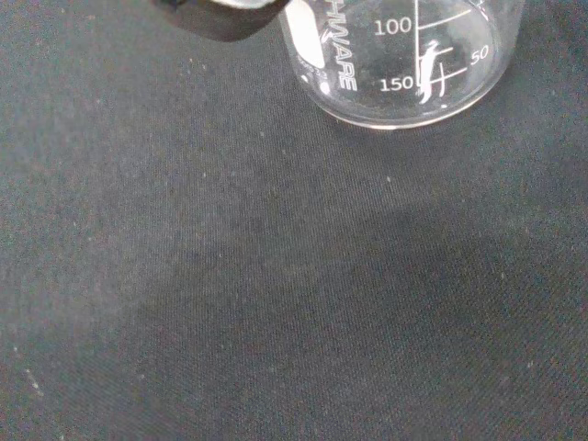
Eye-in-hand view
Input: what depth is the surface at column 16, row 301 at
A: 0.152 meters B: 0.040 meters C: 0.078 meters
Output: A
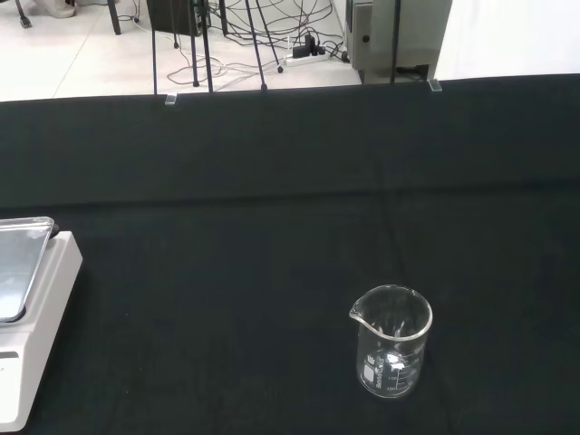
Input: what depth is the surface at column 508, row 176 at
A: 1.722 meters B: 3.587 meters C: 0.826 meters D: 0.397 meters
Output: C
